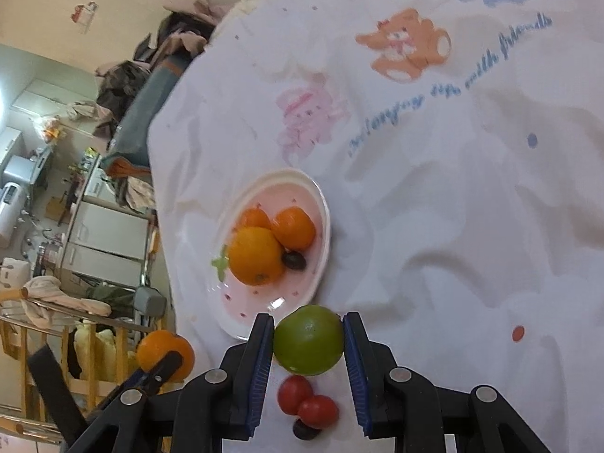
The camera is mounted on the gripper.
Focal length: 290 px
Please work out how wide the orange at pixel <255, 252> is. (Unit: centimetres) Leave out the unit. 5.8
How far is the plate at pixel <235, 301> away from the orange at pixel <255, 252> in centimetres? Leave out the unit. 9.4
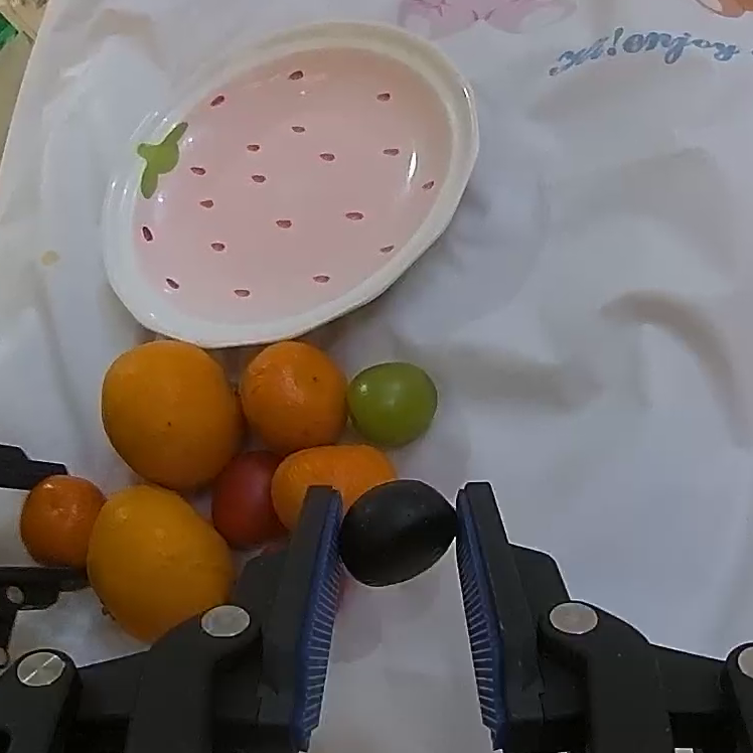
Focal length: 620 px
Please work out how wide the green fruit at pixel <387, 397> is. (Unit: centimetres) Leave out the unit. 3.2
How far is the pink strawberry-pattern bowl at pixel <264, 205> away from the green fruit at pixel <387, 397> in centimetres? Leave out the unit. 13.9
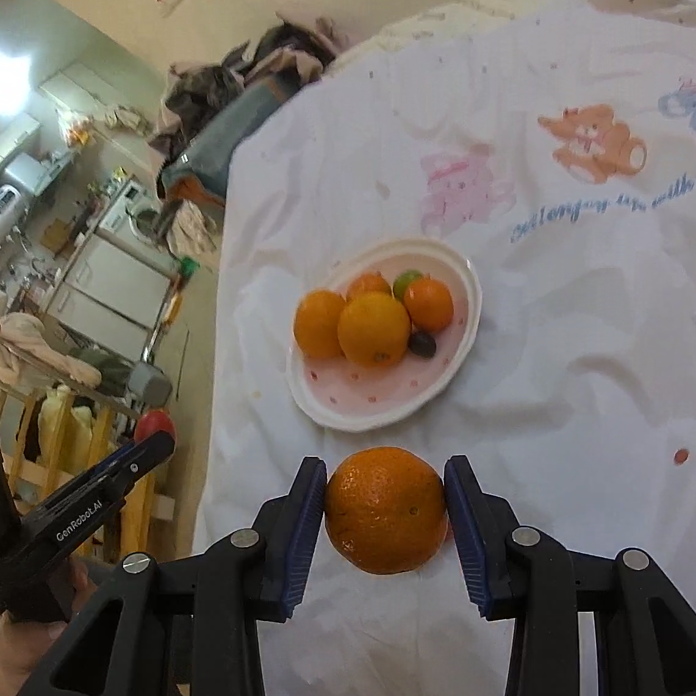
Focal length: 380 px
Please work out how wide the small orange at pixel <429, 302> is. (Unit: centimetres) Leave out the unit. 3.7
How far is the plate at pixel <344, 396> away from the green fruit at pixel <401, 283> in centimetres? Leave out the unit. 11.4
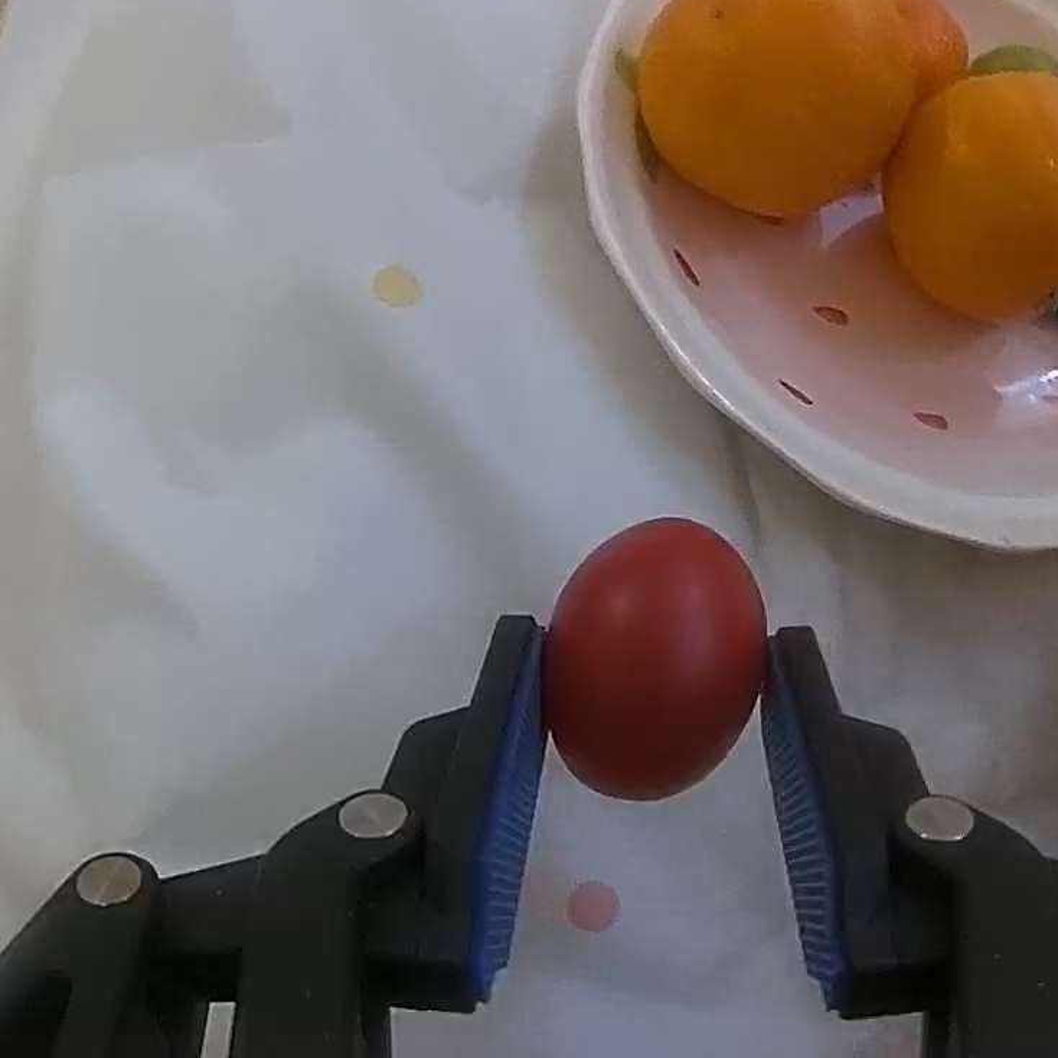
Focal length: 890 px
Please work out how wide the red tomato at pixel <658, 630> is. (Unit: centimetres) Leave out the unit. 2.9
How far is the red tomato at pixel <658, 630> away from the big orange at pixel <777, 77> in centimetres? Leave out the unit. 12.2
